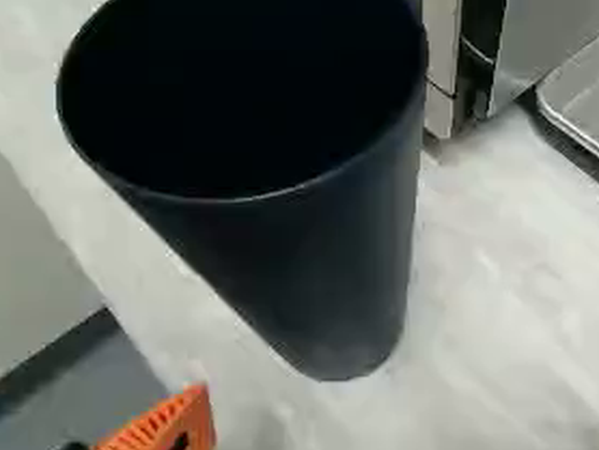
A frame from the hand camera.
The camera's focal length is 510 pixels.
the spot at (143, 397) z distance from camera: 115.1 cm
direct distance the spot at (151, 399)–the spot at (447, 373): 101.7 cm
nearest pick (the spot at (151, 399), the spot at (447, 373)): the spot at (447, 373)
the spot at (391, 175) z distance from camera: 12.9 cm
